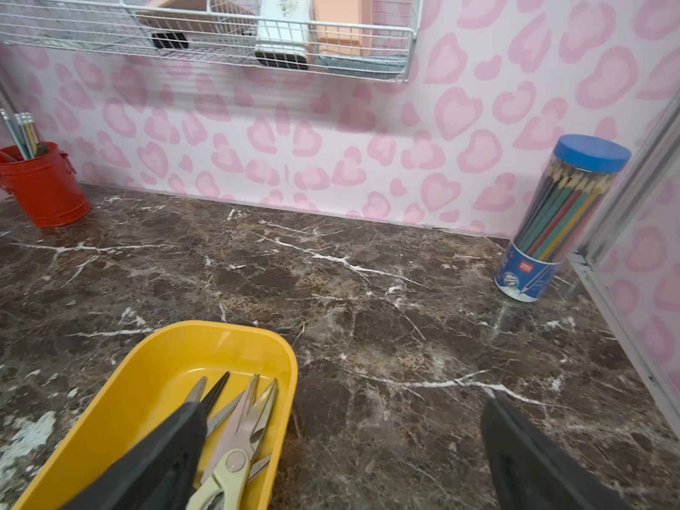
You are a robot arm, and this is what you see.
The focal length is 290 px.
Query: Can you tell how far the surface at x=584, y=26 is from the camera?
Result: About 383 millimeters from the camera.
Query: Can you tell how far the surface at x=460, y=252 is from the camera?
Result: About 502 millimeters from the camera.
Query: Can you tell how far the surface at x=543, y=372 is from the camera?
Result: About 339 millimeters from the camera.
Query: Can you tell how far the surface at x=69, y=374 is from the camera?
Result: About 321 millimeters from the camera.
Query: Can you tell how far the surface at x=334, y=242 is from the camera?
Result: About 514 millimeters from the camera.
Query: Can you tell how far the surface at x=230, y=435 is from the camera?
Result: About 265 millimeters from the camera.
